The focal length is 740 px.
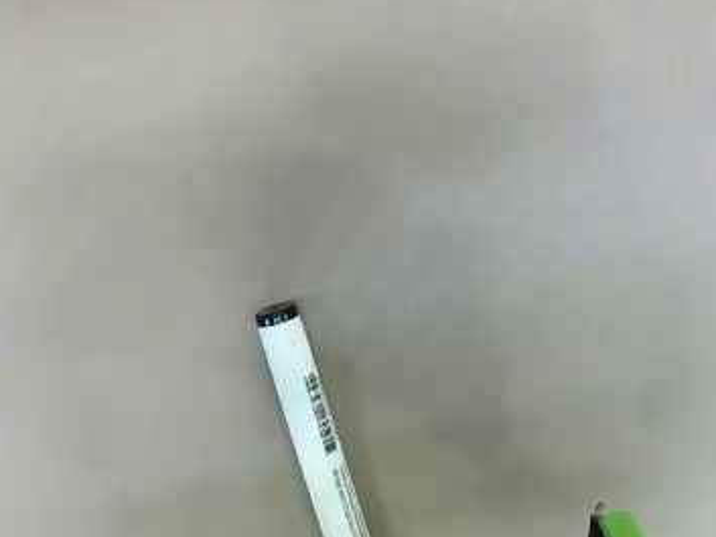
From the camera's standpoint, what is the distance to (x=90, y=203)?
0.548ft

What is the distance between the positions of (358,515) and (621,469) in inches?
2.61

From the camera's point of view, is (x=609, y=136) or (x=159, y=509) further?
(x=159, y=509)

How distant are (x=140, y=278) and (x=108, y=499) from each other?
0.199 feet

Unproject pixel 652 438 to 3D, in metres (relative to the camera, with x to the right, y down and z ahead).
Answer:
(0.072, 0.041, 0.167)

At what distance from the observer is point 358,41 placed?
0.158 m

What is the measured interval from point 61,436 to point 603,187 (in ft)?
0.483

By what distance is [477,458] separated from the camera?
0.170 m

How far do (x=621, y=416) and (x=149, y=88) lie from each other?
13.6 centimetres

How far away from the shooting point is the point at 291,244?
0.166 metres

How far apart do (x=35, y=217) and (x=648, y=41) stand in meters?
0.151

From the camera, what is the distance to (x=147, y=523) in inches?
7.03

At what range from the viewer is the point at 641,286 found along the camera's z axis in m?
0.162

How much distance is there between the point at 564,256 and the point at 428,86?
1.92 inches

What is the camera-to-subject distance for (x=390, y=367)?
168mm

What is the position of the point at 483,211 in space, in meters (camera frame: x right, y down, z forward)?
(0.028, -0.013, 0.162)

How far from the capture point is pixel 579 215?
16.1 cm

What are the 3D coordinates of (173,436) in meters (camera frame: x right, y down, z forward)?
(-0.046, 0.041, 0.174)

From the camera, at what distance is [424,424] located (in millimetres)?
170
